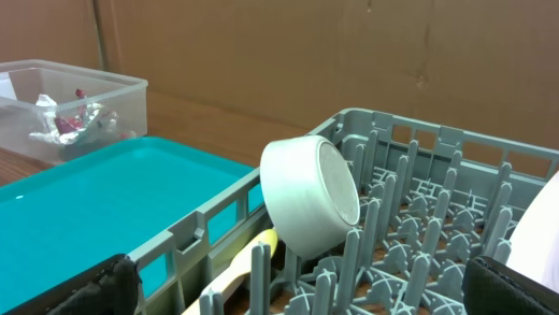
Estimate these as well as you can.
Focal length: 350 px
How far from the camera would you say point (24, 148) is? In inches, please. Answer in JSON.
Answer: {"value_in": 21.7}
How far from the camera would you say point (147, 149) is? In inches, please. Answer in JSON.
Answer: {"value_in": 23.2}
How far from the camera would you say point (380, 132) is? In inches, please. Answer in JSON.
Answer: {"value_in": 19.6}
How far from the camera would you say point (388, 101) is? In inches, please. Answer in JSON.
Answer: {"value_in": 23.5}
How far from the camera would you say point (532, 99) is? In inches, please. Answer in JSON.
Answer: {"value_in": 19.0}
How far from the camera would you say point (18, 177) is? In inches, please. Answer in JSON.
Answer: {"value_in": 19.8}
